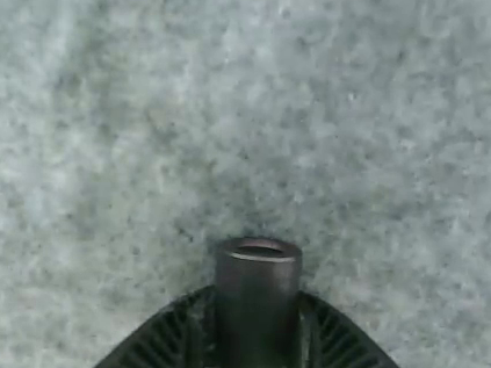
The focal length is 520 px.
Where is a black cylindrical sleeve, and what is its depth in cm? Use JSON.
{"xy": [255, 278], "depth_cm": 10.6}
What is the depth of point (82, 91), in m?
0.110
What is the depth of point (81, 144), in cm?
11.2
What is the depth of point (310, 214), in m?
0.116
